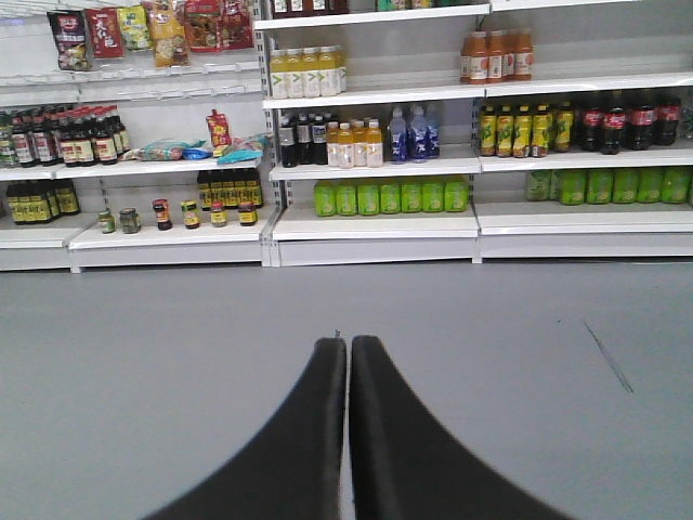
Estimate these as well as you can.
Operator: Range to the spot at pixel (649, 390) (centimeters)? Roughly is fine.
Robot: 147 centimeters
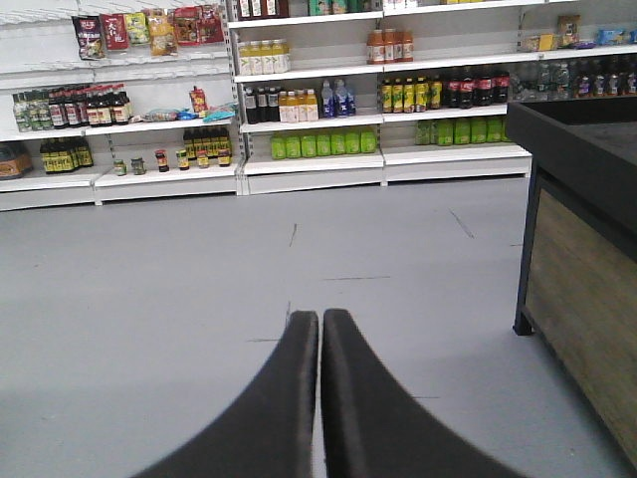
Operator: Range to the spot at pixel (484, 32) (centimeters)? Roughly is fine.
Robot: 316 centimeters
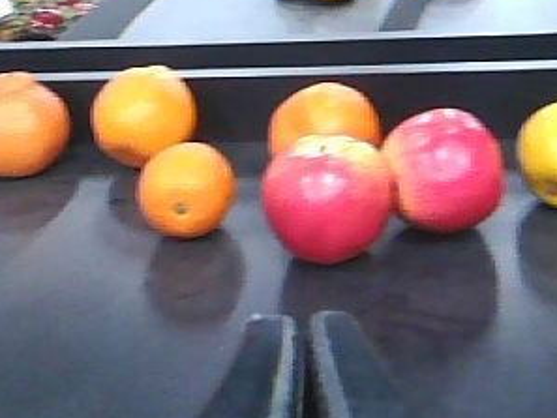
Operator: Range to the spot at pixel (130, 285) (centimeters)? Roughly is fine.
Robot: 69 centimeters
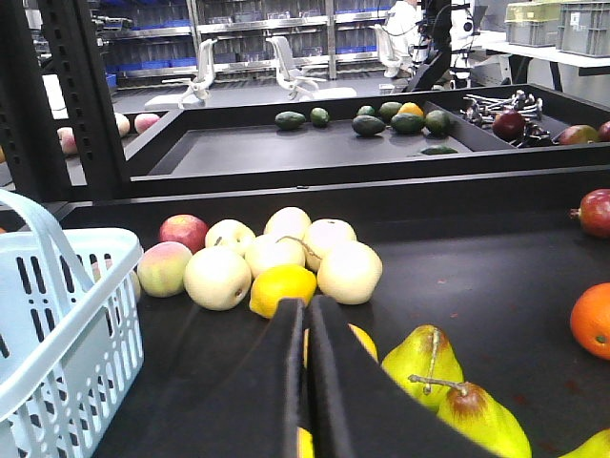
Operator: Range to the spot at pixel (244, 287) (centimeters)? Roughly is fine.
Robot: 62 centimeters
